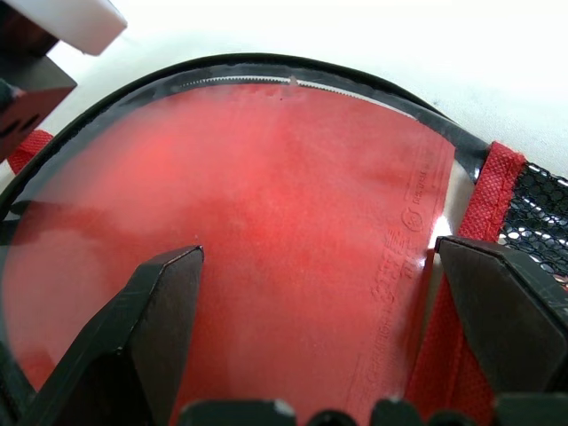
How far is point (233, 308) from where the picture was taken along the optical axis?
0.326 ft

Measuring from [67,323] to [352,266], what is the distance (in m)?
0.083

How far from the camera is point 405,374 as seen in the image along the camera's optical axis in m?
0.090

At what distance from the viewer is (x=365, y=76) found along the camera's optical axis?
0.146 meters

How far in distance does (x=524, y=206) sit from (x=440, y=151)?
3.1 centimetres

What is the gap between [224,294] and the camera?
10.2 cm

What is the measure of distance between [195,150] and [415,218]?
80mm

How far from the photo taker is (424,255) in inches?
4.11

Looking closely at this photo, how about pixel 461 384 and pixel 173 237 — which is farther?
pixel 173 237

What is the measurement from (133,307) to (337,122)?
0.097 metres

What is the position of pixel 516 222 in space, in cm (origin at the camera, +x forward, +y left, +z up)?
(10.7, -7.1, -0.2)

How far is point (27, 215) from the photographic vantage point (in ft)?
0.380

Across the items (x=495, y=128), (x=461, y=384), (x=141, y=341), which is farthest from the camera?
(x=495, y=128)

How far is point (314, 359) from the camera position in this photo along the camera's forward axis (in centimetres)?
9.1

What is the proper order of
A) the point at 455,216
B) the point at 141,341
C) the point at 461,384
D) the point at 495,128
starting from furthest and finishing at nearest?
the point at 495,128
the point at 455,216
the point at 461,384
the point at 141,341

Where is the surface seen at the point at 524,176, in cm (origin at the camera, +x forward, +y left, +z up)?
(11.2, -7.8, 1.2)

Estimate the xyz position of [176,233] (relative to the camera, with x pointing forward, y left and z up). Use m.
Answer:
(0.111, 0.034, -0.006)

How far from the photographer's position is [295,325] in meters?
0.096

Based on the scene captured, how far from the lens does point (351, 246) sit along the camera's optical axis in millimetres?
107

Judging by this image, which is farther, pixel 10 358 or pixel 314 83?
pixel 314 83

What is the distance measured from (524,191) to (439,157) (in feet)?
0.091

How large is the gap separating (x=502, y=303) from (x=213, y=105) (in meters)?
0.117

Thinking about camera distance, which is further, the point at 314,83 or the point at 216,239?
the point at 314,83
